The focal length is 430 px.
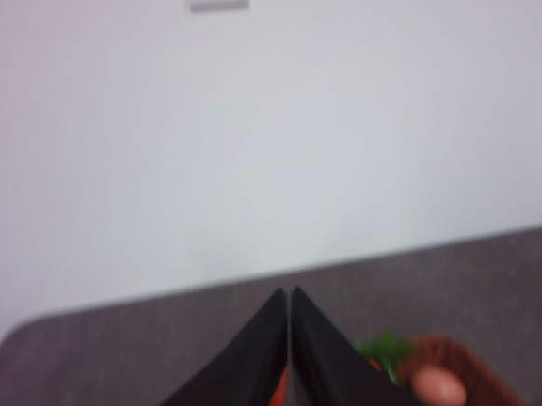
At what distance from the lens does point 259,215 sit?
761 millimetres

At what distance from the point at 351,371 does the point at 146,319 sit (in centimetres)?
68.7

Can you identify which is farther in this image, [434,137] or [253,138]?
[434,137]

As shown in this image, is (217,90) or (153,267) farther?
(153,267)

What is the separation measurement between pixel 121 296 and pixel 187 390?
74.3cm

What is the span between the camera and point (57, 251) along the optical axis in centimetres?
71.7

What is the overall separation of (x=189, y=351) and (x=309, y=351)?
23.01 inches

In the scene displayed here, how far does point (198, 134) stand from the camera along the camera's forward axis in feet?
2.312

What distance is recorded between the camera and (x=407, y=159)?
78.2cm

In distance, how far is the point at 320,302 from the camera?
2.305 ft

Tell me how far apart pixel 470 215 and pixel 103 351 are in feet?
2.311

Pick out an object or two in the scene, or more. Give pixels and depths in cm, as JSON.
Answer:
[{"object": "brown wicker basket", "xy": [480, 376], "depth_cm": 45.2}]

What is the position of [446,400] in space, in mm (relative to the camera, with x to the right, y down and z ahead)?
(184, 208, 447)

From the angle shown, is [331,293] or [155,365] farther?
[331,293]

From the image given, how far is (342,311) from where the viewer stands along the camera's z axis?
675 millimetres

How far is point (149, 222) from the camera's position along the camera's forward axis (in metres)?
0.730

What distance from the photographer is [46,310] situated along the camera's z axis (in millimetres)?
746

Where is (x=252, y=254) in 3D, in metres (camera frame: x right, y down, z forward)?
(-0.033, 0.094, 0.782)
